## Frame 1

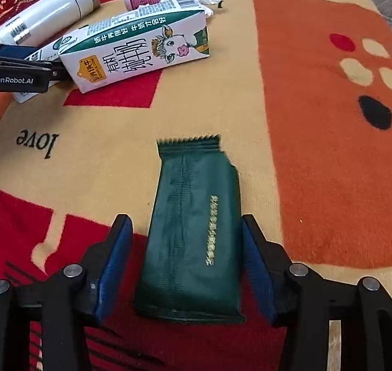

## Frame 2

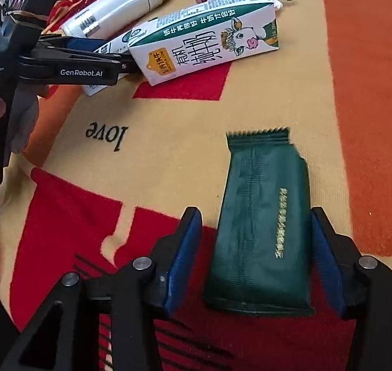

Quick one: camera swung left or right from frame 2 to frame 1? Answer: right
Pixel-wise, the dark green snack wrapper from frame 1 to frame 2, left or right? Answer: right
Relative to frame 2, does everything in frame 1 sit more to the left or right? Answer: left
